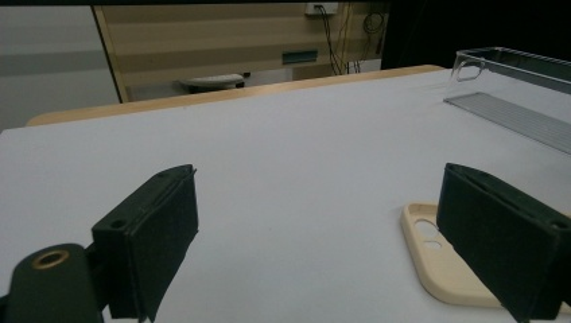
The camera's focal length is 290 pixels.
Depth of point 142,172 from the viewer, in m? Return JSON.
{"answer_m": 0.275}
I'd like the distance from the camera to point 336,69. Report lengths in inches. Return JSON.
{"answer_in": 67.4}
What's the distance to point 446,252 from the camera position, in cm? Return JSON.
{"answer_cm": 20.5}
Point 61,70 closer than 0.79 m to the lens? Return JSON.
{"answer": false}
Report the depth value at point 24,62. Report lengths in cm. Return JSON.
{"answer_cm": 109.1}
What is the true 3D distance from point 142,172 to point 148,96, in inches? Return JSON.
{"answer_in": 67.9}
